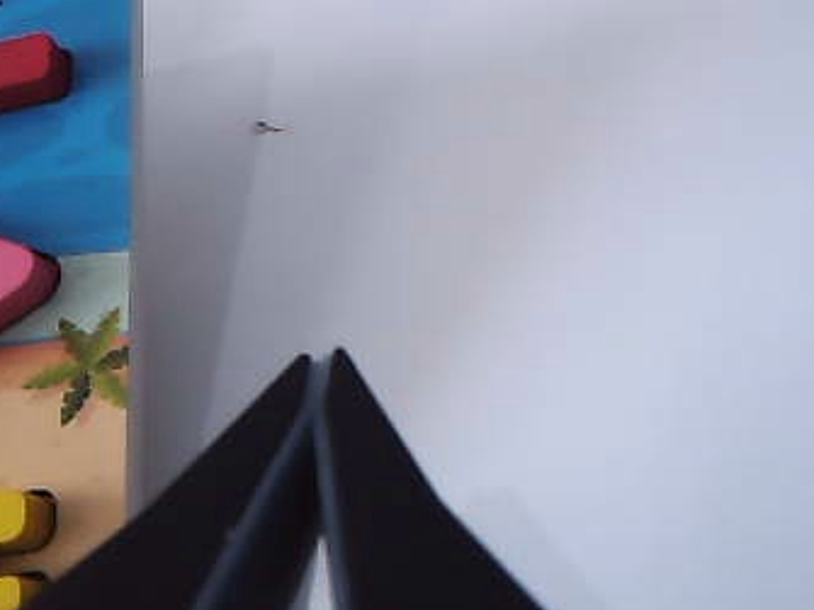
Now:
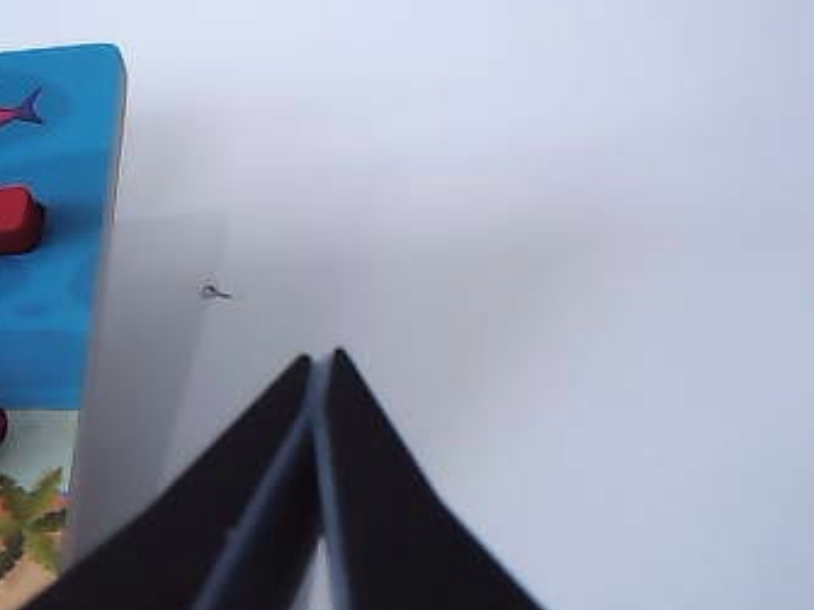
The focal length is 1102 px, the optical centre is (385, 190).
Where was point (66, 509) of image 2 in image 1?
[128, 346]
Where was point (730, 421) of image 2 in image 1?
[809, 198]
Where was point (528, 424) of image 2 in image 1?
[594, 223]
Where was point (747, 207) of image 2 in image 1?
out of view
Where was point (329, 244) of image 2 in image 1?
[375, 67]
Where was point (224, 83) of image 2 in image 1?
out of view
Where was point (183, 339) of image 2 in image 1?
[236, 177]
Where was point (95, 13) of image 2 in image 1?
out of view
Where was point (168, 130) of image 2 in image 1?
out of view
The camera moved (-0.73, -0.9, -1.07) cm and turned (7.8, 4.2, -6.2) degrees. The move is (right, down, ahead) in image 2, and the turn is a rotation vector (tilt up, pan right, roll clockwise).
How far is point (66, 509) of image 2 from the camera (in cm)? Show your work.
Same point in image 1: (128, 346)
Lens distortion: small
With the camera's turn undone = (128, 346) rotated by (-7.8, -4.2, 6.2) degrees = (8, 473)
Shift in x = 8 - 66 = -58 px
Pixels from centre = 8 - 385 = -377 px
Depth = (focal length × move right - pixels from centre × move ahead) / shift = (1102 × (-0.73) - (-377) × (-1.07)) / (-58) = (-804.46 - 403.39) / (-58) = -1207.85 / (-58) = 20.8 cm
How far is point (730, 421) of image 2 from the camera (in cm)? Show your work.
Same point in image 1: (809, 198)
Lens distortion: small
With the camera's turn undone = (809, 198) rotated by (-7.8, -4.2, 6.2) degrees = (712, 388)
Shift in y = 388 - 421 = -33 px
Pixels from centre = 388 - 190 = 198 px
Depth = (focal length × move down - pixels from centre × move ahead) / shift = (1102 × (-0.9) - 198 × (-1.07)) / (-33) = (-991.8 - (-211.86)) / (-33) = -779.94 / (-33) = 23.6 cm
